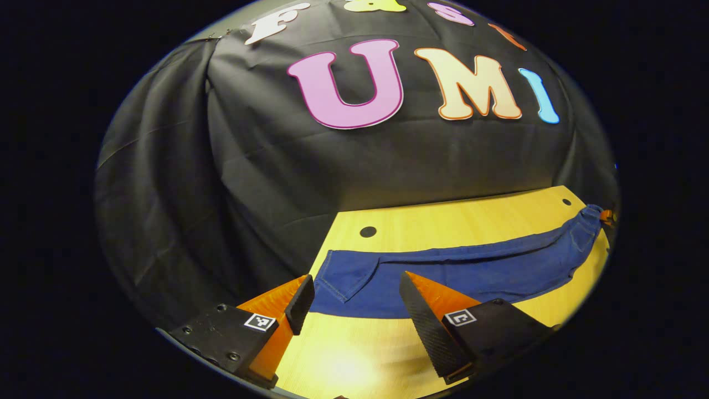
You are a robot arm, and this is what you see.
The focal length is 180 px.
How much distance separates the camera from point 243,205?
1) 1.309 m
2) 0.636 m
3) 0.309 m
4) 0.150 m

2)

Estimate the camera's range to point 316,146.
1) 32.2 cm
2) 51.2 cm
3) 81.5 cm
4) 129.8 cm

2)

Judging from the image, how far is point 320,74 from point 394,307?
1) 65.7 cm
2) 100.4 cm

1)

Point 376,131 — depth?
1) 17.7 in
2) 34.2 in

1)

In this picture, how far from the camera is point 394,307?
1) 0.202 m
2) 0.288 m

2)

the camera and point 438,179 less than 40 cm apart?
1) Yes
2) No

2)

